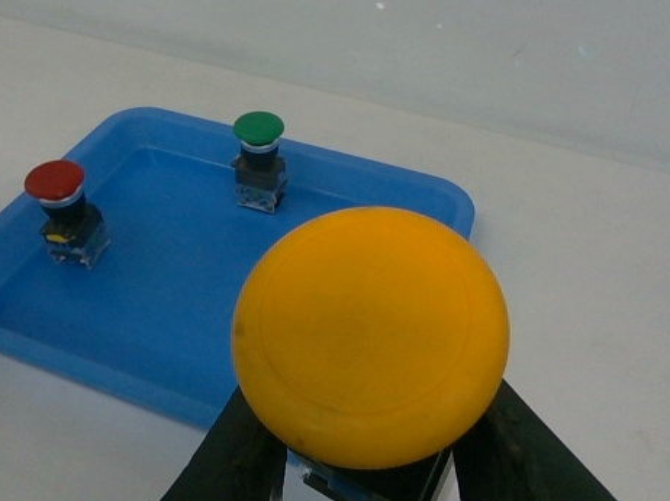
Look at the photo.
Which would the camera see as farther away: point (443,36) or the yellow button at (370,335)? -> point (443,36)
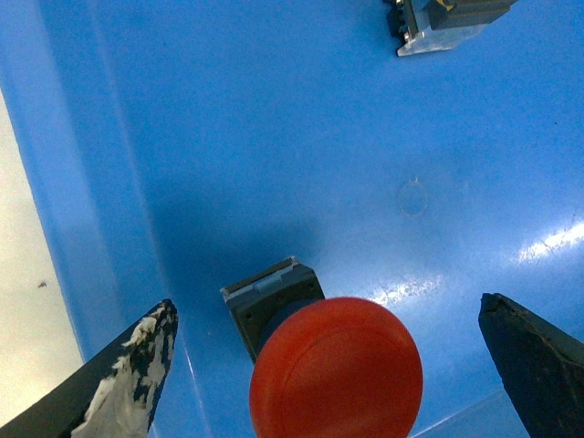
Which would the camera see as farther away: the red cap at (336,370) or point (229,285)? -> point (229,285)
